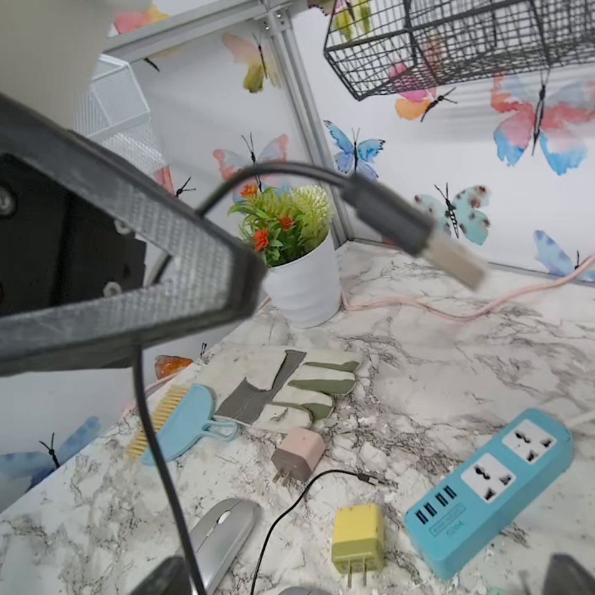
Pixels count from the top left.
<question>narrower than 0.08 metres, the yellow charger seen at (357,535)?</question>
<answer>Yes</answer>
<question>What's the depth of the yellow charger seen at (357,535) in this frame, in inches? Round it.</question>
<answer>Approximately 14 inches.</answer>
